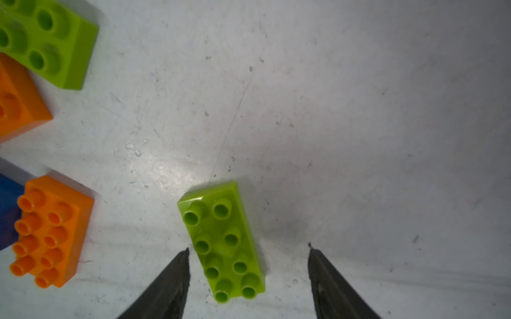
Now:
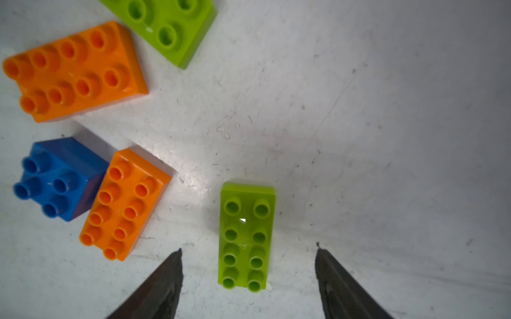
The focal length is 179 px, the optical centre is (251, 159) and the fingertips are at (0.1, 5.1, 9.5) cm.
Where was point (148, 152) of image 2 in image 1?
[66, 177]
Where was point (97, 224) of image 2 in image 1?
[22, 255]
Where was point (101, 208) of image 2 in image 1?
[25, 238]
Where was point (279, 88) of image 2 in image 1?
[178, 97]
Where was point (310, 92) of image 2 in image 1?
[210, 97]
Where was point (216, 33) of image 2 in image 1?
[103, 48]
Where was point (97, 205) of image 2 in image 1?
[21, 235]
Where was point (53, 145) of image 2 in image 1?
out of view
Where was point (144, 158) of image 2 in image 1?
[64, 183]
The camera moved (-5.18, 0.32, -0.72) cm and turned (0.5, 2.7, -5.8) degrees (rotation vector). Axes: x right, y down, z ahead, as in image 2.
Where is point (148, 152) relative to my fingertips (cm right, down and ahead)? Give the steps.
Match in image 1: (66, 177)
Lens distortion: small
Without the rotation = (66, 177) rotated by (-0.5, -2.7, 5.8) degrees = (47, 159)
Parallax in x = 47 - 148 = -101 px
Pixels from centre = 47 - 251 = -204 px
Depth = (focal length * move right - pixels from centre * move ahead) / parallax = (179 * (-5.18) - (-204) * (-0.72)) / (-101) = (-927.22 - 146.88) / (-101) = -1074.1 / (-101) = 10.6 cm
Right of the camera = (x - centre x) * depth / focal length = (148 - 251) * 10.6 / 179 = -6.1 cm
Down from the camera = (y - centre y) * depth / focal length = (152 - 159) * 10.6 / 179 = -0.4 cm
Offset = (right, down, depth) - fingertips = (-6.1, -0.4, 10.6) - (0.1, 5.1, 9.5) = (-6.2, -5.5, 1.1) cm
Would the fingertips close on that exact spot? no
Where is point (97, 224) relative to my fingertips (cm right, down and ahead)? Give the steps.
Match in image 1: (22, 255)
Lens distortion: small
Without the rotation = (22, 255) rotated by (-0.5, -2.7, 5.8) degrees = (-12, 238)
Parallax in x = -12 - 97 = -109 px
Pixels from centre = -12 - 251 = -263 px
Depth = (focal length * move right - pixels from centre * move ahead) / parallax = (179 * (-5.18) - (-263) * (-0.72)) / (-109) = (-927.22 - 189.36) / (-109) = -1116.58 / (-109) = 10.2 cm
Right of the camera ≈ -8.7 cm
Down from the camera ≈ 3.5 cm
Offset = (right, down, depth) - fingertips = (-8.7, 3.5, 10.2) - (0.1, 5.1, 9.5) = (-8.8, -1.6, 0.7) cm
Would the fingertips close on that exact spot? no
